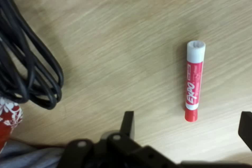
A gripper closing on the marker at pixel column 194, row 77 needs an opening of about 0.017 meters.
